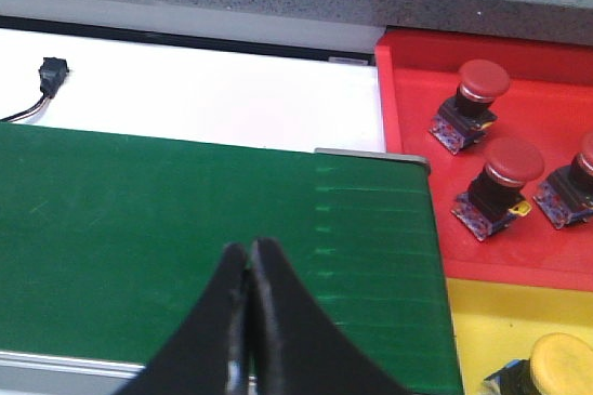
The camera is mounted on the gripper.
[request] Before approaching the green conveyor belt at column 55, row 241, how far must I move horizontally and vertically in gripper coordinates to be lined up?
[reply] Left: 0.11 metres; down: 0.09 metres
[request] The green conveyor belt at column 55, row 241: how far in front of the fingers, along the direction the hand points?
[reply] Approx. 0.17 metres
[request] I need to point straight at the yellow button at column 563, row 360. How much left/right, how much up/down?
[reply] Right: 0.16 metres; down: 0.13 metres
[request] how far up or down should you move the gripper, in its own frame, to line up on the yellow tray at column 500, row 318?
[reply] Down: 0.17 metres
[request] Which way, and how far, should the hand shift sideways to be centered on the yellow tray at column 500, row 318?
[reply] Right: 0.17 metres
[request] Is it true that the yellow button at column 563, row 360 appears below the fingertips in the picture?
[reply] Yes
